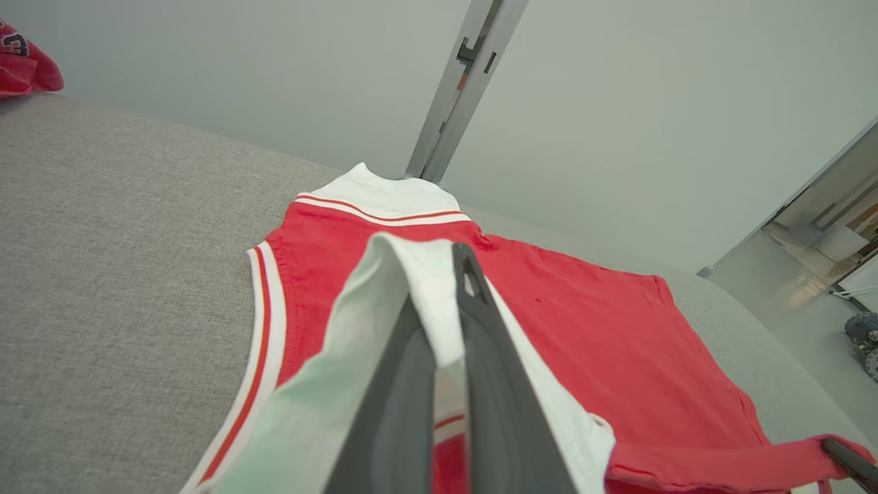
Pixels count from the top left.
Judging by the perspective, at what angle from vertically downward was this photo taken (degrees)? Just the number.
53
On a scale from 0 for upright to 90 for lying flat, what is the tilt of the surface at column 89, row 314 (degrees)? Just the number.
90
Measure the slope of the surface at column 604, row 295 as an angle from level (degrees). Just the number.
3
